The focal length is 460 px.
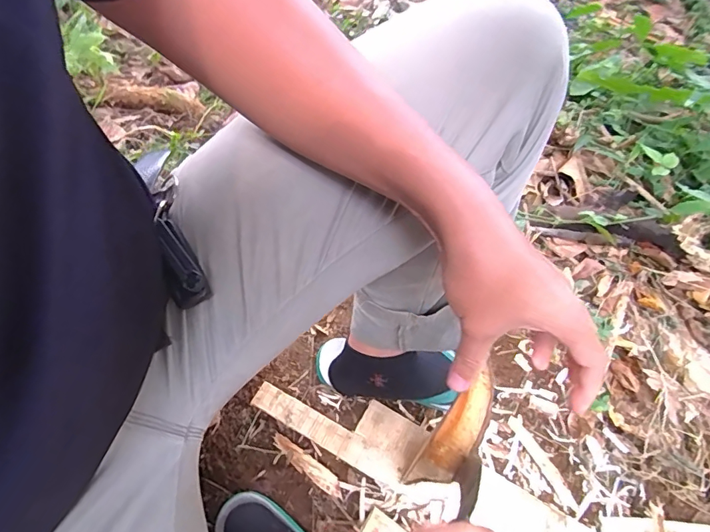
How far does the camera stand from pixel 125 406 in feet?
1.027

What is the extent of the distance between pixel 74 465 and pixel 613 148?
3.861ft

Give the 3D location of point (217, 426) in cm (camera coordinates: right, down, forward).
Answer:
(-19.0, 22.2, 63.4)

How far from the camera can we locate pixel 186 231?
1.212 ft

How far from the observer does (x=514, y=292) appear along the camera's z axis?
0.897ft

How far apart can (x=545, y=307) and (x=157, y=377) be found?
0.931ft

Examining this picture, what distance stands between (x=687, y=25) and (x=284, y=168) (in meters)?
1.761

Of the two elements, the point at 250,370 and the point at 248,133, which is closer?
the point at 248,133

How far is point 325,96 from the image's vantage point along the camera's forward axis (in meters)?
0.280

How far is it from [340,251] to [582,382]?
197mm

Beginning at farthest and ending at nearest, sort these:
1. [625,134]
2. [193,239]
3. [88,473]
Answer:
[625,134] → [193,239] → [88,473]

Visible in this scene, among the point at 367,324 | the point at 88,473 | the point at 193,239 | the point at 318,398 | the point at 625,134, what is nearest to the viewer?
the point at 88,473

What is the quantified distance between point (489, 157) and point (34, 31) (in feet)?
0.929

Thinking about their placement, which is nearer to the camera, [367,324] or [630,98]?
[367,324]

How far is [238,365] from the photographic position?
396 mm

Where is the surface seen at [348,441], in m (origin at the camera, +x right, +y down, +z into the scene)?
(-0.010, 0.240, 0.625)

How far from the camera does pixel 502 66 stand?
30.2cm

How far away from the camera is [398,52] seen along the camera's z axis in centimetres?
32.4

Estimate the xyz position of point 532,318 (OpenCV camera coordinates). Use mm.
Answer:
(108, 32, 280)

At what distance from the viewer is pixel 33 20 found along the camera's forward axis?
0.597 ft

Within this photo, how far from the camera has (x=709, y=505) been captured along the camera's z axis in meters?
0.667

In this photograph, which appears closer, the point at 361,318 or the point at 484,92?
the point at 484,92

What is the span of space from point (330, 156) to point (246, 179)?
0.086m
